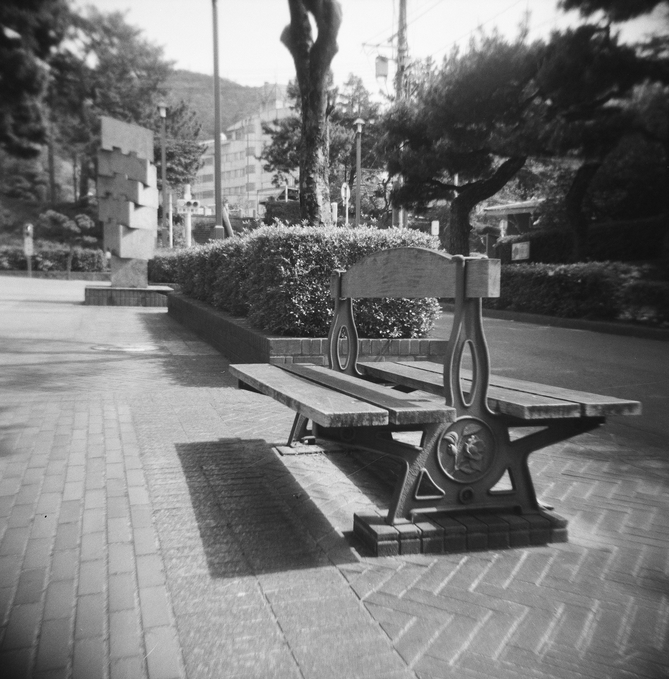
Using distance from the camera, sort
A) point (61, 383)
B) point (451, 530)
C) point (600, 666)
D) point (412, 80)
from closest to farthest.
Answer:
point (600, 666) < point (451, 530) < point (412, 80) < point (61, 383)

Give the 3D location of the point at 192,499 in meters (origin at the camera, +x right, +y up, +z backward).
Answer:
(-0.72, -0.82, -3.50)

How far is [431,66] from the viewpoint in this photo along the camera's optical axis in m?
2.43

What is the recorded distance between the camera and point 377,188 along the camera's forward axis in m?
42.9

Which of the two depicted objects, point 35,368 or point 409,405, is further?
point 35,368

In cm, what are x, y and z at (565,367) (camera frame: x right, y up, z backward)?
(287, -35, -851)

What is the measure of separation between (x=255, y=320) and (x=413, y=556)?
506cm

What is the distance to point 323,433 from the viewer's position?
3104 mm

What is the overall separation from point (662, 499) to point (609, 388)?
3579 millimetres

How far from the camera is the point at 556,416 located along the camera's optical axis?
282 cm

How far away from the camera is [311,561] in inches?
109

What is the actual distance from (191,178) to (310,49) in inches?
74.8

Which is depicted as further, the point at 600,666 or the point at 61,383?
the point at 61,383

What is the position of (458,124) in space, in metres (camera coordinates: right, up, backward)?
(0.42, 0.72, -2.31)

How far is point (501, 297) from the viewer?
707 inches

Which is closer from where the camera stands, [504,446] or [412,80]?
[504,446]

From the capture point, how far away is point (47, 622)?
7.20 ft

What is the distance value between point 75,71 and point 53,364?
7811 millimetres

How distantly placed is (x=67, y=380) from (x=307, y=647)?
540 cm

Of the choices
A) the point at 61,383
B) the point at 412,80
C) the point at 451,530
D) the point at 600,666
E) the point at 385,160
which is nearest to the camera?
the point at 600,666

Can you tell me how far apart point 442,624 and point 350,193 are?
145 ft

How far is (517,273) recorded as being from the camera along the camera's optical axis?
17219mm

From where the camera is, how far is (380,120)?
77.4ft
